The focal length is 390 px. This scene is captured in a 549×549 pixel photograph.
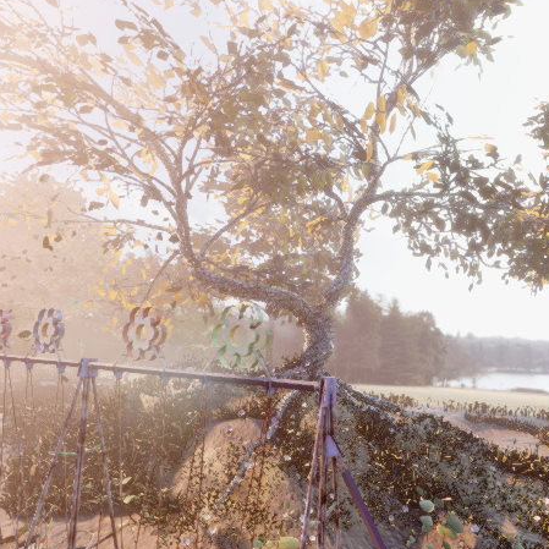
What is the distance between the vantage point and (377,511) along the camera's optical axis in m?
13.3

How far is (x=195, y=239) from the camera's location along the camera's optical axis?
45.2m

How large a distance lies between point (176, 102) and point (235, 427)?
16099mm

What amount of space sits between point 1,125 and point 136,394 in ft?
61.9

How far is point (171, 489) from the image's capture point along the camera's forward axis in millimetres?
15178

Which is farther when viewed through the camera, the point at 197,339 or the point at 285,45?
the point at 197,339

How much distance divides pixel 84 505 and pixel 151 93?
19155 millimetres

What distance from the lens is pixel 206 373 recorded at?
7.12 m

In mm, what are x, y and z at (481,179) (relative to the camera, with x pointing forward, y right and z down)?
(18456, 9942, -4459)

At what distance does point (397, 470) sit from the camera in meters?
15.1

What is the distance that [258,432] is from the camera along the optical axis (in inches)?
651

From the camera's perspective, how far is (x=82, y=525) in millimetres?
14127

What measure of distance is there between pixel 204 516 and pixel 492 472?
1293 cm

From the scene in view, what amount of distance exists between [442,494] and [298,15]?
81.3 ft

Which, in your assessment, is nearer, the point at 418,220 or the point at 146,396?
the point at 146,396

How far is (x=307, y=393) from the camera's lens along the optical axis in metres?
19.4

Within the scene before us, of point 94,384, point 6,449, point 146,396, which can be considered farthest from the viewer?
point 6,449

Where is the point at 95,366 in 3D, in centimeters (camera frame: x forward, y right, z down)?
(885, -388, 208)

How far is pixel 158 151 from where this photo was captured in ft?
84.6

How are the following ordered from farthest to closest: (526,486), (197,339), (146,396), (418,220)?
1. (197,339)
2. (418,220)
3. (146,396)
4. (526,486)

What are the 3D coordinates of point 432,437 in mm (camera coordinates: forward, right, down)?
(16355, 7166, 7398)

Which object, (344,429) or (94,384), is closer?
(94,384)

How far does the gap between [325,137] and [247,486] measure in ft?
41.8
